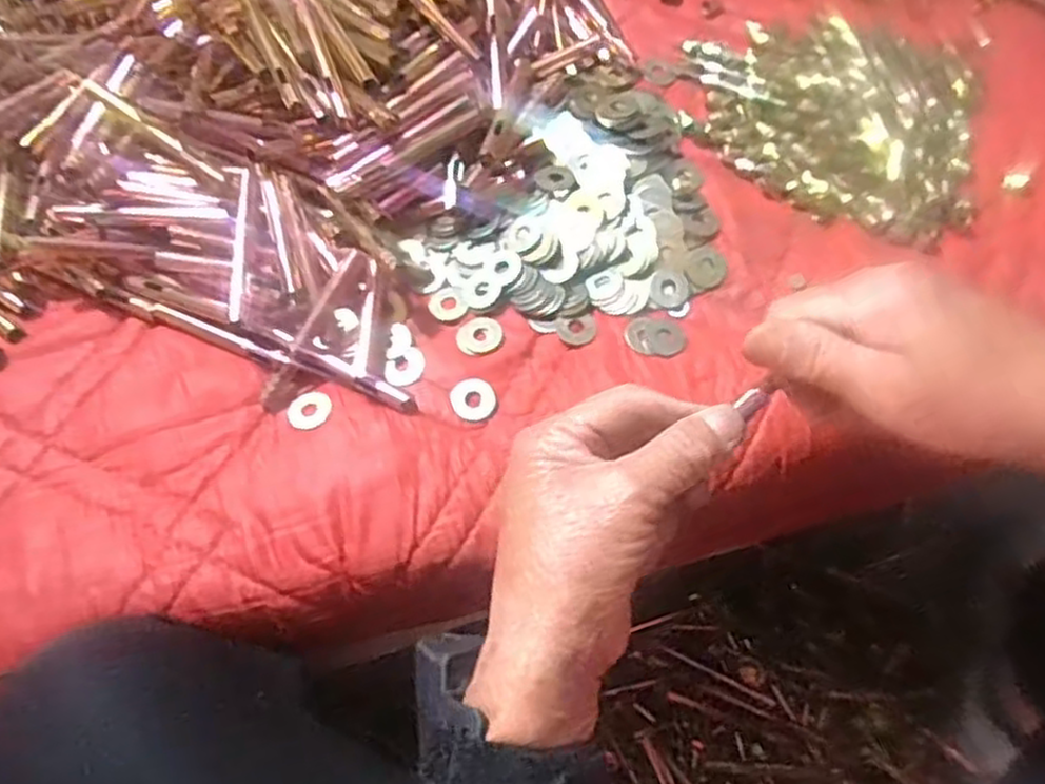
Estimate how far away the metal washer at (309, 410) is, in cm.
40.6
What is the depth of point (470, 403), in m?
0.41
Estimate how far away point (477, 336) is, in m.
0.42
